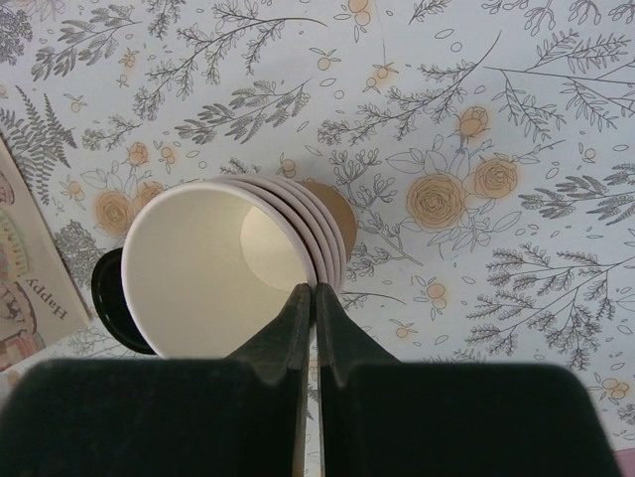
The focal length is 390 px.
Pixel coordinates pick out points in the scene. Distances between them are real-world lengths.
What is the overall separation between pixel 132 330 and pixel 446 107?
11.72 inches

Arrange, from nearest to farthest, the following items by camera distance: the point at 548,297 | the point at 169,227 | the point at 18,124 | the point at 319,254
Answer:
the point at 319,254, the point at 169,227, the point at 548,297, the point at 18,124

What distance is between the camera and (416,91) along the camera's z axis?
0.26 m

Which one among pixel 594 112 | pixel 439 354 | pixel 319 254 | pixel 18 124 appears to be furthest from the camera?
pixel 18 124

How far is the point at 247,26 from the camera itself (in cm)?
26.9

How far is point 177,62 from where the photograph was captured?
28.7 cm

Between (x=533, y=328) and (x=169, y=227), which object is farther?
(x=533, y=328)

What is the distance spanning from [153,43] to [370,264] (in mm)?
231

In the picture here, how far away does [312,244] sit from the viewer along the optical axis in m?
0.15

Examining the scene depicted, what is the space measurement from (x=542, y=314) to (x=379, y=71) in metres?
0.20

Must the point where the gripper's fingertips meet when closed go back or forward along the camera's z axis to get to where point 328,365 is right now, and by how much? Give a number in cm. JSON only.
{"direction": "back", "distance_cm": 7.4}

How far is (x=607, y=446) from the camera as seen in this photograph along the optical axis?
0.101ft

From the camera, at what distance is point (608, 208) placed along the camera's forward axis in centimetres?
24.6

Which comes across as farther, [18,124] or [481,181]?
[18,124]

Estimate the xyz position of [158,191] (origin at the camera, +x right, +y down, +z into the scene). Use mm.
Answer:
(-130, -42, 316)

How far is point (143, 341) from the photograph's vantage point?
0.32 meters

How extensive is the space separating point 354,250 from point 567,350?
0.545ft

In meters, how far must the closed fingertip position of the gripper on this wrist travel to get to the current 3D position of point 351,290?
0.15

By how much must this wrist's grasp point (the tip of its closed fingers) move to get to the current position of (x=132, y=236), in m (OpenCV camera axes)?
(-0.077, -0.022, 0.014)

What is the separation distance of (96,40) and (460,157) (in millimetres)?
286

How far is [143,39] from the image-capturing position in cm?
28.8

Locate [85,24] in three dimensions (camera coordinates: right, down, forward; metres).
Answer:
(-0.178, -0.167, 0.296)

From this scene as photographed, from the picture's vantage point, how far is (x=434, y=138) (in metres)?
0.26

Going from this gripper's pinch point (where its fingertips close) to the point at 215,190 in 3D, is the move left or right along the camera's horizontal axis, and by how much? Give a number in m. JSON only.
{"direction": "left", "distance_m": 0.039}

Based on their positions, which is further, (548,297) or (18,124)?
(18,124)

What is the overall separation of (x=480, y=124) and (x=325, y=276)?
6.51 inches

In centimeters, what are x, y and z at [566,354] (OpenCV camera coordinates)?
(17.7, 7.9, 27.5)
